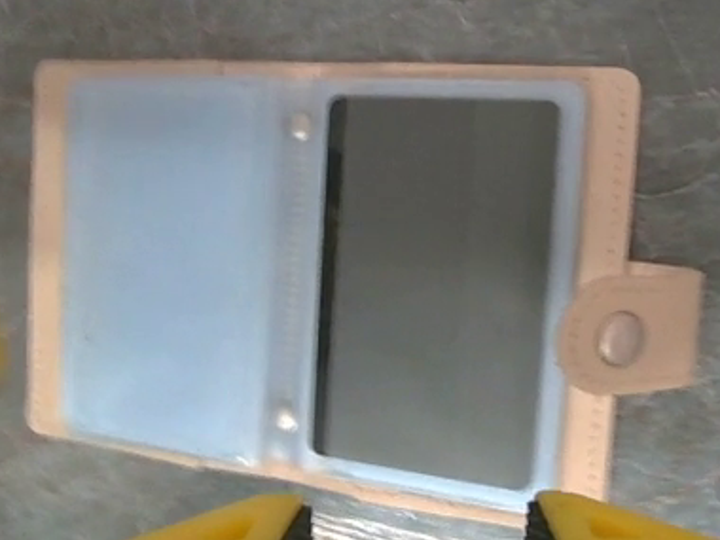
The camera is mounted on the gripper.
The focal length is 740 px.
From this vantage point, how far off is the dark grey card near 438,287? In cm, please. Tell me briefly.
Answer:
Estimated at 16.6 centimeters.
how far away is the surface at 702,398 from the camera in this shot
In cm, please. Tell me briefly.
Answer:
Roughly 15.5 centimeters from the viewpoint.
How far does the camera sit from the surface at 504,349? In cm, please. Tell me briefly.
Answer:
The surface at 504,349 sits about 16.1 centimeters away.
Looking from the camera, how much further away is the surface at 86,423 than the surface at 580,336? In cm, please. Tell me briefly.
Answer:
Something like 8.4 centimeters.
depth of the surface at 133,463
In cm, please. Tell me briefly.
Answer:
I'd say 21.2 centimeters.
